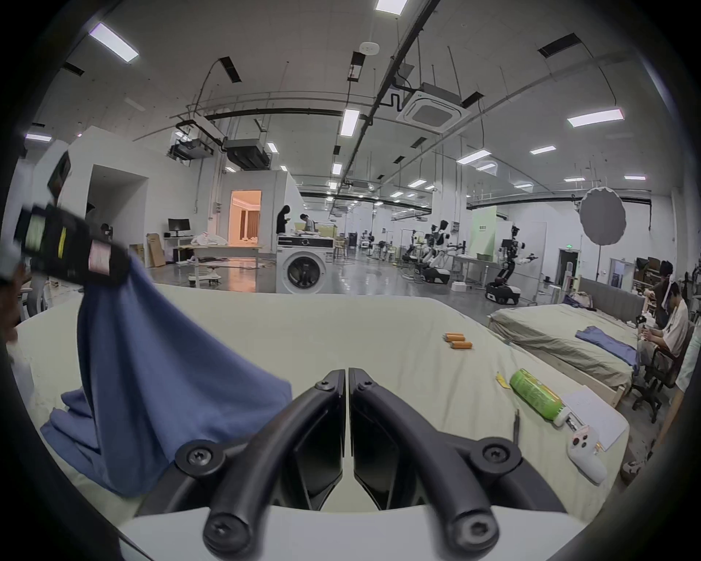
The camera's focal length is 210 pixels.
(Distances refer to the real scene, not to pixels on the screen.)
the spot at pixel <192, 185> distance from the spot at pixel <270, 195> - 2.78 meters.
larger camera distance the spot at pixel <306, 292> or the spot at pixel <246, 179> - The spot at pixel <246, 179>.
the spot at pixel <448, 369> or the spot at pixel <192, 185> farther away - The spot at pixel <192, 185>.
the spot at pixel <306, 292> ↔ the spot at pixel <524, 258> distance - 4.02 meters.
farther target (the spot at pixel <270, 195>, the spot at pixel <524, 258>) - The spot at pixel <270, 195>.
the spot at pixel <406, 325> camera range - 0.73 meters.
